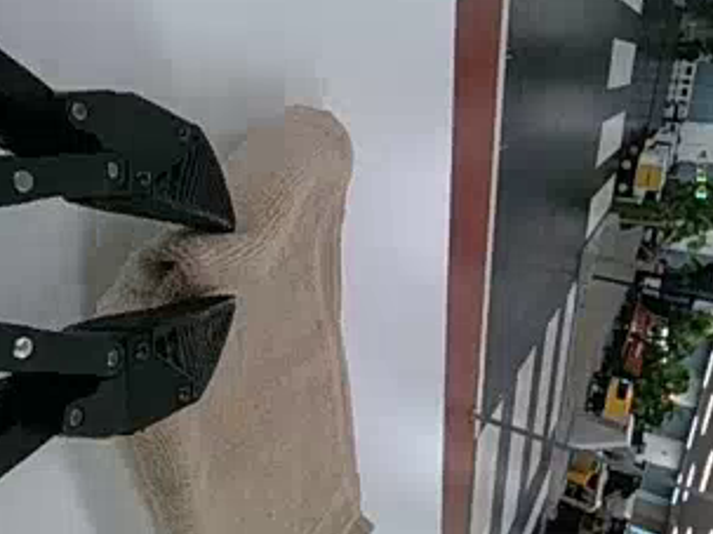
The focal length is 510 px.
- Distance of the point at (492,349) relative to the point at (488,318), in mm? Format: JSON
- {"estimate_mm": 373}
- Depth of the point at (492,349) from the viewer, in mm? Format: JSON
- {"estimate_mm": 3726}
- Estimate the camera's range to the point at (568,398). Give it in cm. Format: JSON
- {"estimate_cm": 723.4}
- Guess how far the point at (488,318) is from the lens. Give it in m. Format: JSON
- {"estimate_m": 3.474}
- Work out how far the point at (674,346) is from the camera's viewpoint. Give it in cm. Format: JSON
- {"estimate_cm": 1168.4}
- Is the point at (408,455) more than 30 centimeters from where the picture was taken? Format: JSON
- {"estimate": true}
